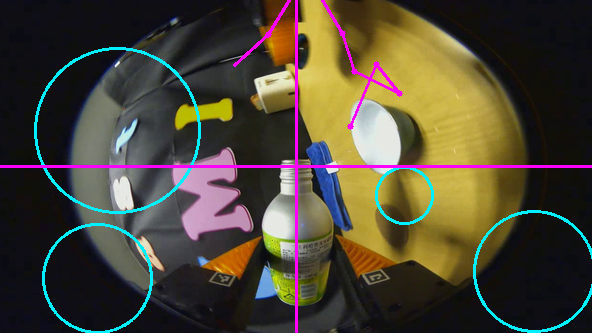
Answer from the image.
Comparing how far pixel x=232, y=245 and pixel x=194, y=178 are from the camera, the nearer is pixel x=232, y=245.
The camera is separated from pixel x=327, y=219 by 11cm.
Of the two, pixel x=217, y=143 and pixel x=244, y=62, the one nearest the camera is pixel x=217, y=143.
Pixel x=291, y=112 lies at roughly 70cm from the camera.
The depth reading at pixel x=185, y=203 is 50cm.
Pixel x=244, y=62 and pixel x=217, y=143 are 68cm apart.
